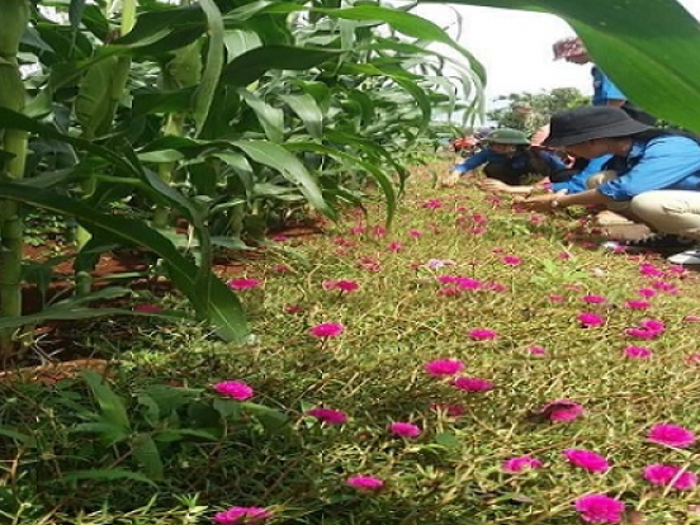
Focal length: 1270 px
The person in blue shirt located at (658, 180) — depth?
=> 3.7 metres
The blue t-shirt located at (679, 171) to the black bucket hat located at (590, 126), how far?
=> 0.3 metres
In this picture, how far from the camera is the sneaker located at (651, 242)?
=> 3.8 metres
Point (638, 179) and point (630, 445): which of them is farther from the lens?
=> Point (638, 179)
Guess how far the blue t-shirt located at (679, 171) is from the lens.
=> 3.7 metres
